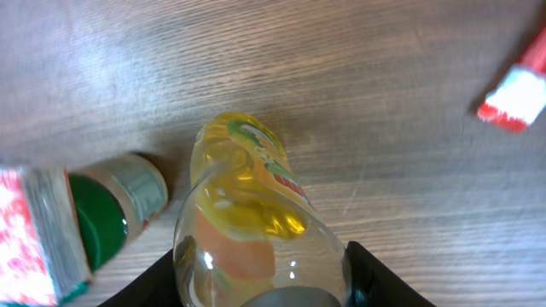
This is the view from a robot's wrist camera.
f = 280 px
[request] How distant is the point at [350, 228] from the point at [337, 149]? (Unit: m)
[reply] 0.067 m
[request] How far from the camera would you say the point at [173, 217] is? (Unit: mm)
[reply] 243 mm
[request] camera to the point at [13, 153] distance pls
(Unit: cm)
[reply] 25.2 cm
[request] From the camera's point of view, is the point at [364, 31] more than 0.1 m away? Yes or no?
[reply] yes
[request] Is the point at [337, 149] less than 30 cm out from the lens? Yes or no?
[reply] yes
